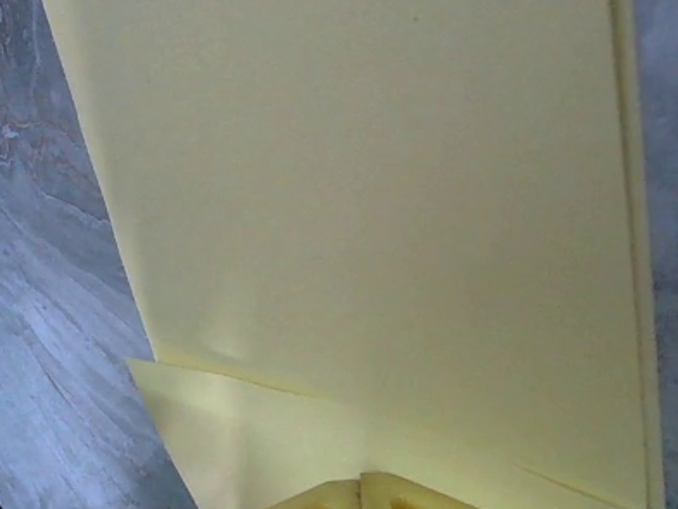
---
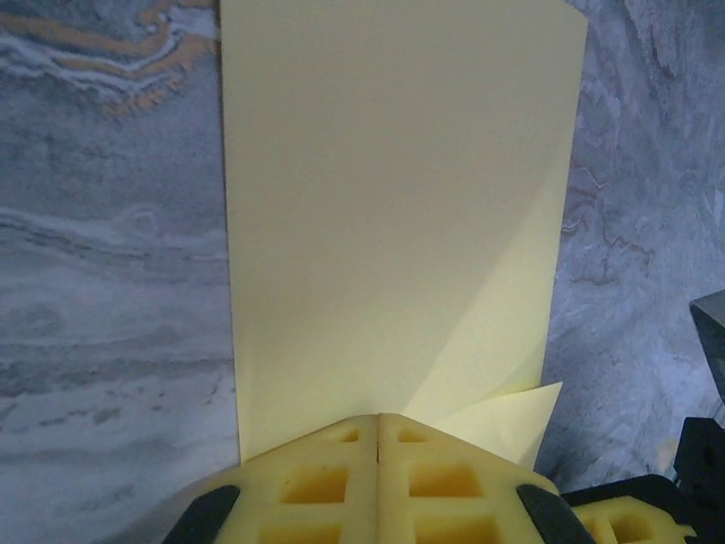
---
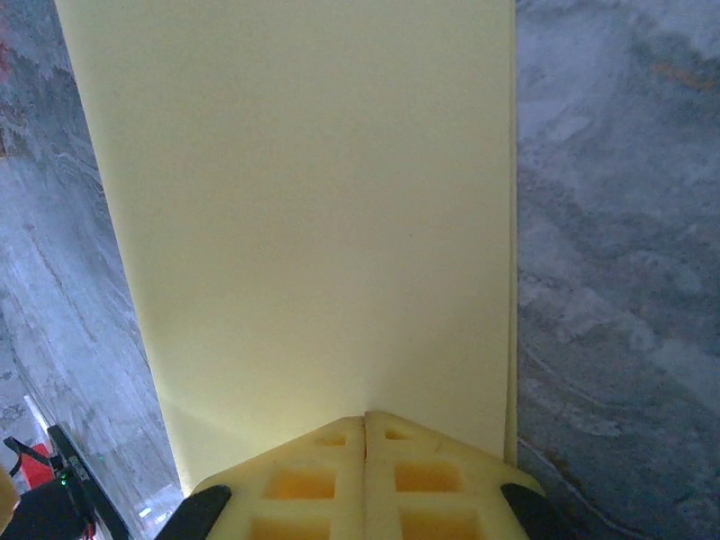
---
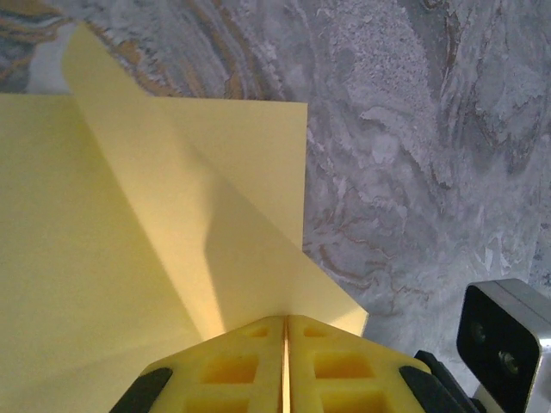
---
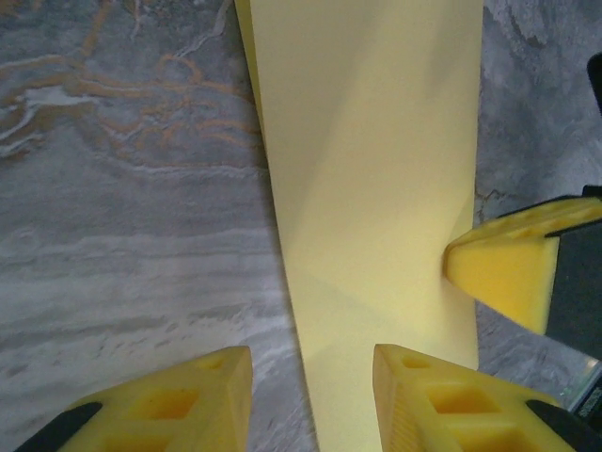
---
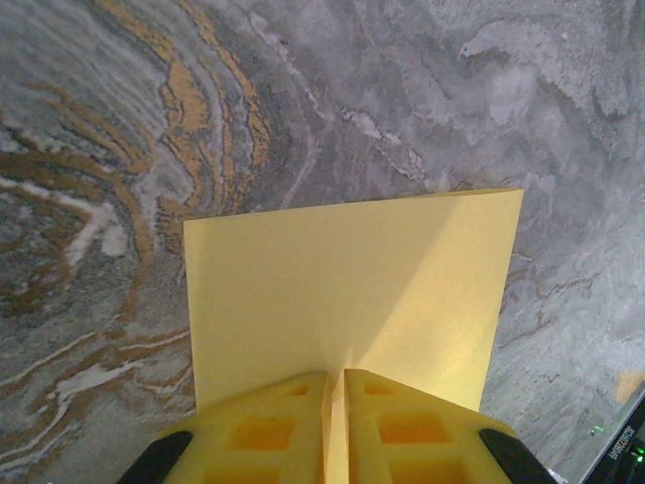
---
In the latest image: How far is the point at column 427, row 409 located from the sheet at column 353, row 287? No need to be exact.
3cm
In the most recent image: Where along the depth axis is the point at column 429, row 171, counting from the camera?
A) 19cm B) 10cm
B)
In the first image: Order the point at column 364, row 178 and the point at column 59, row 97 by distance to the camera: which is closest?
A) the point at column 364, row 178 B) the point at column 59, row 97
A)
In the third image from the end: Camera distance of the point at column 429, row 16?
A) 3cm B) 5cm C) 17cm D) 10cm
C)
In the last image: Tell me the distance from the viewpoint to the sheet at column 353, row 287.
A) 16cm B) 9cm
B)
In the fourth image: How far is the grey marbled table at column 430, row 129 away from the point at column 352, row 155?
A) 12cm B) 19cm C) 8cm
C)
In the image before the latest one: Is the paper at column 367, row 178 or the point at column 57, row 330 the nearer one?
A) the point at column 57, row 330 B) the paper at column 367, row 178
A)
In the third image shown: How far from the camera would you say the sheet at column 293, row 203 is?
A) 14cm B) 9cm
B)
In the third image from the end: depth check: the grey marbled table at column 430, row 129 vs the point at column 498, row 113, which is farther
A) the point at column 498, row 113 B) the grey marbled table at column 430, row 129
A)
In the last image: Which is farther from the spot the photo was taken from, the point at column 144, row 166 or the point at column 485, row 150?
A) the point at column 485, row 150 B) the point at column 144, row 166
A)
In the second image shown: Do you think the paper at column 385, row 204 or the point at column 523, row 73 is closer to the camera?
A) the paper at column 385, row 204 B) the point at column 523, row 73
A)
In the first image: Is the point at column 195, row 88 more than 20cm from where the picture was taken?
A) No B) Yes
A)
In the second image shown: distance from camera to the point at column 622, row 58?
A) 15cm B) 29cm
A)
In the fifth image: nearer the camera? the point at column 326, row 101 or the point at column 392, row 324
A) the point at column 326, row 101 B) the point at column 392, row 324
A)
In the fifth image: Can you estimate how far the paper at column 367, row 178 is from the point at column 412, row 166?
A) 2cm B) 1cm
A)
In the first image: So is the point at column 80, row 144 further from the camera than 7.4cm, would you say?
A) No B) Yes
B)
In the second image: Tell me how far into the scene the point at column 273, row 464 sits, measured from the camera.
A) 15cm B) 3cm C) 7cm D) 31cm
C)
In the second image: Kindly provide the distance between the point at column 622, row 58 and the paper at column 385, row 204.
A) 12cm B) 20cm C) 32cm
A)
